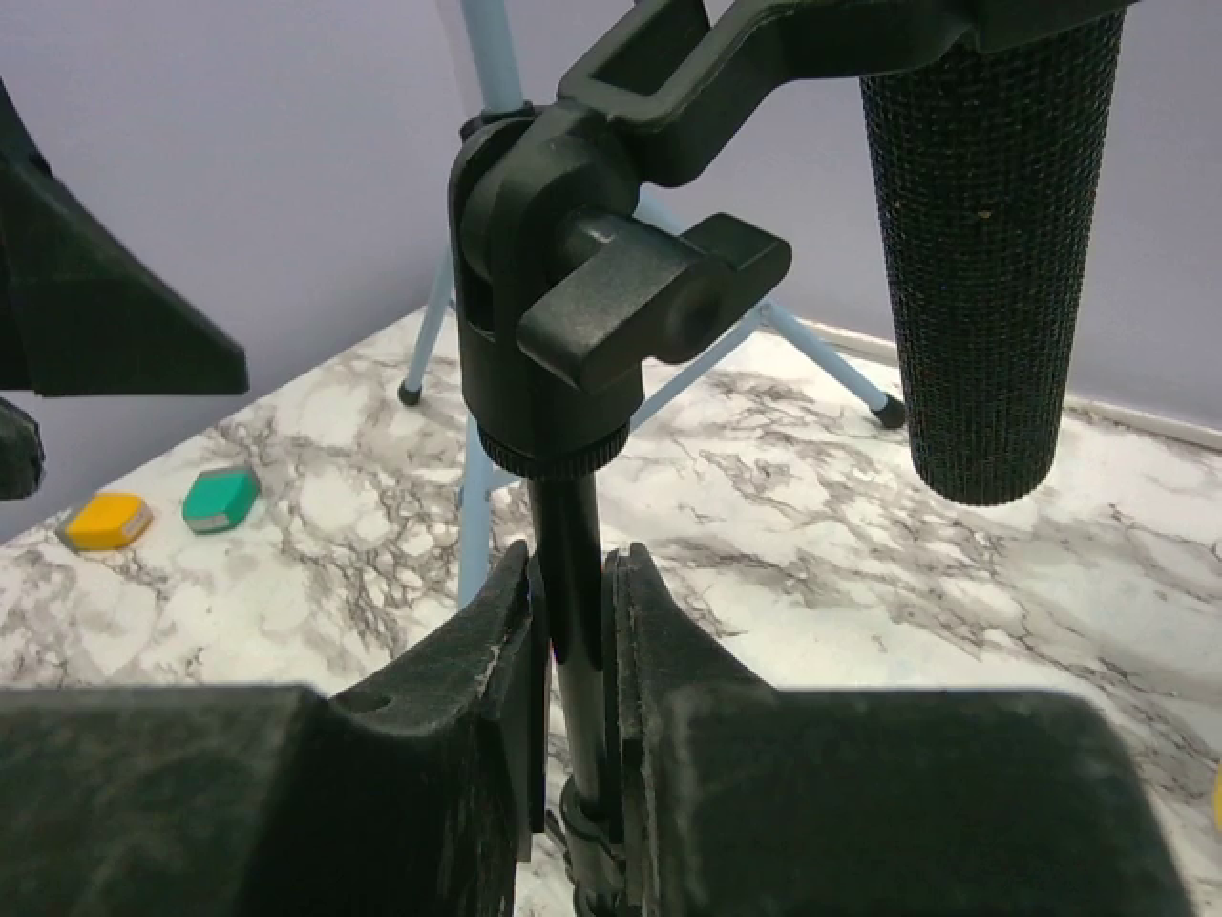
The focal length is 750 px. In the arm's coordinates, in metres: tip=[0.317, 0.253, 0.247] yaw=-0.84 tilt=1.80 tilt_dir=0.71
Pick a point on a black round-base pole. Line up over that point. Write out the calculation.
Black round-base pole: pixel (562, 505)
Where the gripper would land: below the image
Gap right in the image ~ 0.004 m
Gap up in the image ~ -0.029 m (as if seen from straight overhead; perspective puts the point's pixel above the landing spot)
Image right, in the arm's axes = (cos(yaw), sin(yaw)) = (cos(-0.84), sin(-0.84)) = (0.667, -0.745)
Image up, in the arm's axes = (-sin(yaw), cos(yaw)) = (0.745, 0.667)
Move = gap right * image right + gap up * image up = 0.004 * (0.667, -0.745) + (-0.029) * (0.745, 0.667) = (-0.019, -0.022) m
Goal = tip + move = (0.317, 0.253) + (-0.019, -0.022) = (0.298, 0.231) m
Length of the move = sqrt((-0.019)**2 + (-0.022)**2) = 0.029 m
Lined up to begin with (within 0.02 m)? 0.029 >= 0.02, so no
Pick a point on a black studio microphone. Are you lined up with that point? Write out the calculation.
Black studio microphone: pixel (986, 142)
Where the gripper would land: below the image
Gap right in the image ~ 0.072 m
Gap up in the image ~ 0.012 m
Image right, in the arm's axes = (cos(yaw), sin(yaw)) = (cos(-0.84), sin(-0.84)) = (0.667, -0.745)
Image up, in the arm's axes = (-sin(yaw), cos(yaw)) = (0.745, 0.667)
Move = gap right * image right + gap up * image up = 0.072 * (0.667, -0.745) + 0.012 * (0.745, 0.667) = (0.057, -0.046) m
Goal = tip + move = (0.317, 0.253) + (0.057, -0.046) = (0.374, 0.207) m
Length of the move = sqrt(0.057**2 + (-0.046)**2) = 0.073 m
Lined up (within 0.02 m)? 0.073 >= 0.02, so no
